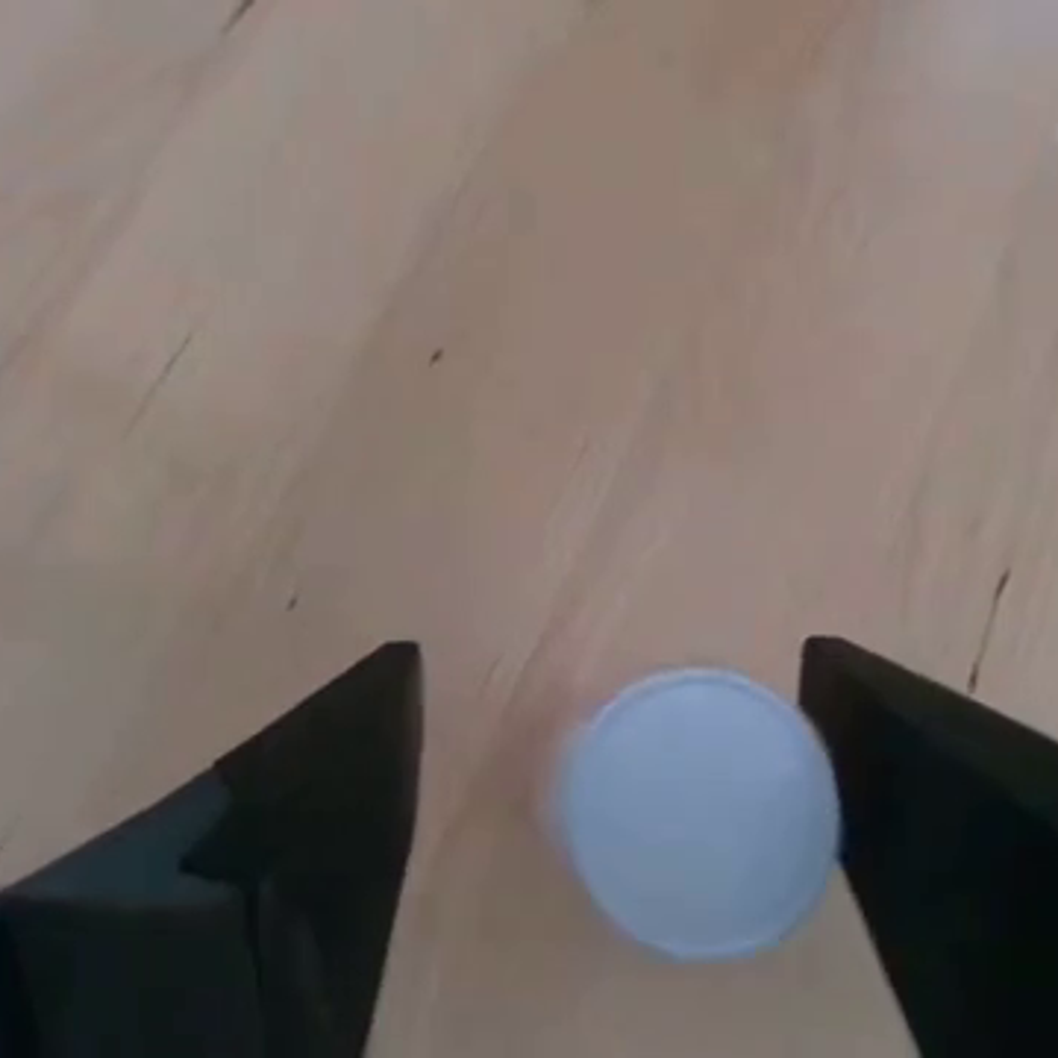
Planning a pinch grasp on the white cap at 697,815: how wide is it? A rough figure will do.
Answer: approximately 1 inch
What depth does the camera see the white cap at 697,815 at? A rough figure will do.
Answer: approximately 3 inches
